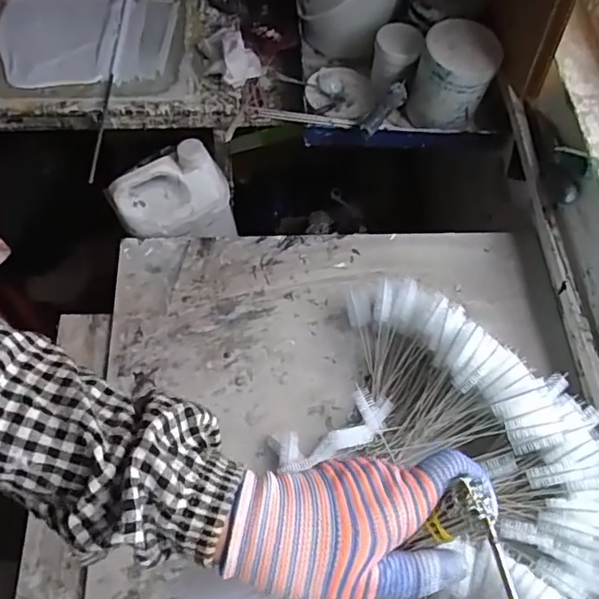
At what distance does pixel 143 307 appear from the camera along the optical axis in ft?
2.42

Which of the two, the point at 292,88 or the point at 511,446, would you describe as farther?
the point at 292,88

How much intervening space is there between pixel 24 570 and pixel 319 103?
74.3cm

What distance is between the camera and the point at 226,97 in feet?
2.92

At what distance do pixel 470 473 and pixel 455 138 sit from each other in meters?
0.66

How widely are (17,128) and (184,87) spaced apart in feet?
0.91

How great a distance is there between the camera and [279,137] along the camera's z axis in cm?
105.0

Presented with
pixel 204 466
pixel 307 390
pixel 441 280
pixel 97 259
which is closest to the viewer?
pixel 204 466

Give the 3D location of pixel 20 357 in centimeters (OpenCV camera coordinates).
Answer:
(-14.9, 3.1, 30.4)

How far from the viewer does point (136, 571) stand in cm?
60.2

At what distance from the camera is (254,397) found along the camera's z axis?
0.70 metres

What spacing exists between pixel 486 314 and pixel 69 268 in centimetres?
82.5

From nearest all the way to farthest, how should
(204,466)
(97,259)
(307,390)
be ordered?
(204,466)
(307,390)
(97,259)

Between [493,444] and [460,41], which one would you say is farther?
[460,41]

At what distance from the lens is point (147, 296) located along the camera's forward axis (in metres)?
0.75

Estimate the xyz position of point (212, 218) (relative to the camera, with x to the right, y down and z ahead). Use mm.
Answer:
(-148, -137, 966)

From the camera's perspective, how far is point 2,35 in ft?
3.01

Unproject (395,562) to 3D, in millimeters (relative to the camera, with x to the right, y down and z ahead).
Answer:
(50, 138, 299)

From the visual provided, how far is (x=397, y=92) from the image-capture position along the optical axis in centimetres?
84.2

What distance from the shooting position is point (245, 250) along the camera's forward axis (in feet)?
2.54

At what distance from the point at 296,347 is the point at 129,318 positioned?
21.6 cm

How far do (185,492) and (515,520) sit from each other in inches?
16.96

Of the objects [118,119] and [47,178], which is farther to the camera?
[47,178]
